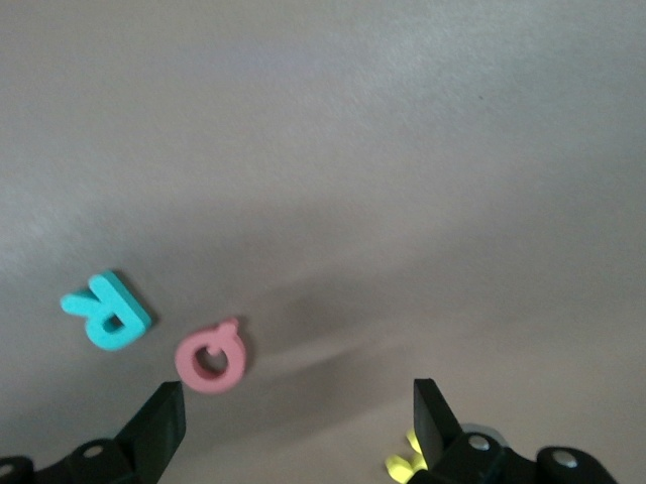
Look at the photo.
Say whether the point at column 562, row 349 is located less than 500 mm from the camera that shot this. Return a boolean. True
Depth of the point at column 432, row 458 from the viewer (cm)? Roughly 11.9 cm.
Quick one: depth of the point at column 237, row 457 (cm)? Roughly 20.7 cm.
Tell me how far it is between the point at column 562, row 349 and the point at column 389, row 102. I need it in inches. Roughly 6.3 in.
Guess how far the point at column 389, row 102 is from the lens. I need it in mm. Roughly 178 mm.
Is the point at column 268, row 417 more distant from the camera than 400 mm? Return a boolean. False
